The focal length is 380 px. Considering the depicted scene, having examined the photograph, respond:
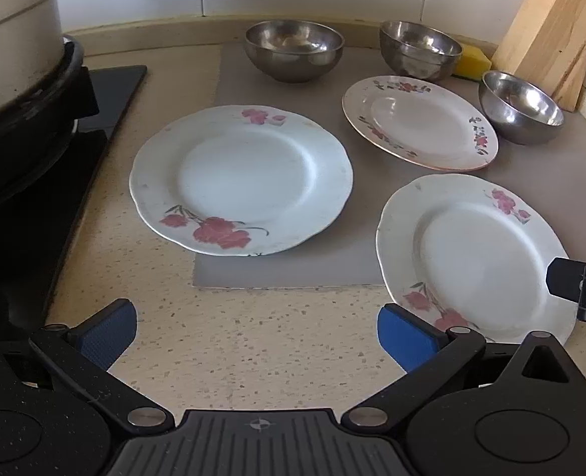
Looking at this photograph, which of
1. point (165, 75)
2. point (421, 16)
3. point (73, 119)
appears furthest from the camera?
point (421, 16)

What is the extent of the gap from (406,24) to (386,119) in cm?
19.1

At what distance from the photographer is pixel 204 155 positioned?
31.0cm

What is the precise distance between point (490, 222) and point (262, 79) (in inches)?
11.82

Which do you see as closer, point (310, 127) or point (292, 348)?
point (292, 348)

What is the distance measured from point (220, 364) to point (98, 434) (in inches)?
6.39

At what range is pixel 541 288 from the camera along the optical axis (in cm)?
24.5

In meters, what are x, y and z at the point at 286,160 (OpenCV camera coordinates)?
(-0.005, -0.066, 0.312)

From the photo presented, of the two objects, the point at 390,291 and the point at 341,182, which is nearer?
the point at 390,291

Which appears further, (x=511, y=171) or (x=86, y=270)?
(x=511, y=171)

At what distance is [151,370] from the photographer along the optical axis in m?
0.200

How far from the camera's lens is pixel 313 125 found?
0.331 metres

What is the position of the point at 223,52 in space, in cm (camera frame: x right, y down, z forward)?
(-9.4, -25.7, 46.3)

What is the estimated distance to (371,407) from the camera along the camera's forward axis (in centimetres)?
6.7

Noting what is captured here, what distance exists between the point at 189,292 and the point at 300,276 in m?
0.074

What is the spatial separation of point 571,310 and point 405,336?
0.670ft

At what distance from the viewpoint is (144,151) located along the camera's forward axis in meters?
0.294

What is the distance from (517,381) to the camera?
6.7 cm

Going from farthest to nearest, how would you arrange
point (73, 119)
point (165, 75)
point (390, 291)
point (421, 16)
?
1. point (421, 16)
2. point (165, 75)
3. point (73, 119)
4. point (390, 291)

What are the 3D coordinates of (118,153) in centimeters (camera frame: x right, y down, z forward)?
(-16.6, -8.0, 32.1)

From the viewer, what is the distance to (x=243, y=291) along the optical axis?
0.789 ft

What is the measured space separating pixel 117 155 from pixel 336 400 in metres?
0.283

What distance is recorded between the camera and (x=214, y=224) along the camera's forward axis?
0.846ft
